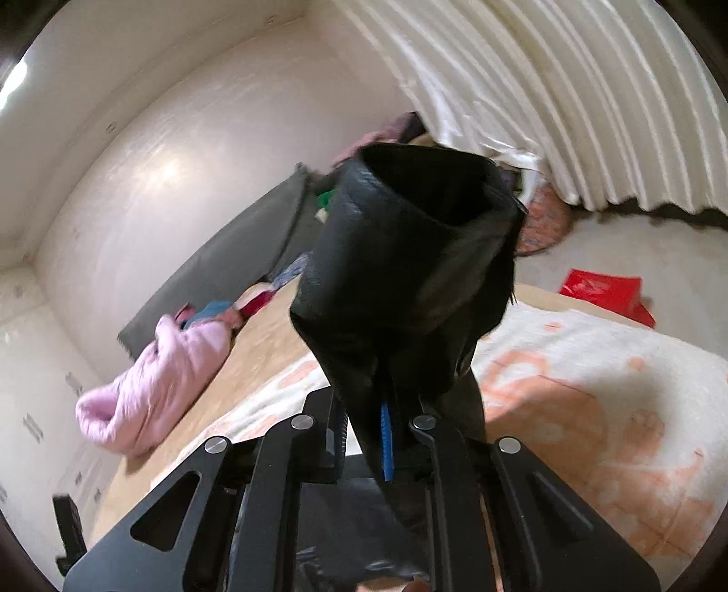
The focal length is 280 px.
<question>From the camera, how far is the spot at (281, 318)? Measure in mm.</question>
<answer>Close to 1171 millimeters.</answer>
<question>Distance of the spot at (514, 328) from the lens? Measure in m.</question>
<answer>0.330 meters, roughly.</answer>
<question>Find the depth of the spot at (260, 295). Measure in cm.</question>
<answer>Around 170.8 centimeters.</answer>
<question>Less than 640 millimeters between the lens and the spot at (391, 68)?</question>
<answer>No</answer>
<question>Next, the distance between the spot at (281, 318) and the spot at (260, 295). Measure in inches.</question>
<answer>Roughly 24.6 inches.</answer>
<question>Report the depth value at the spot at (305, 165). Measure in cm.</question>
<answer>Looks like 204.3 centimeters.</answer>
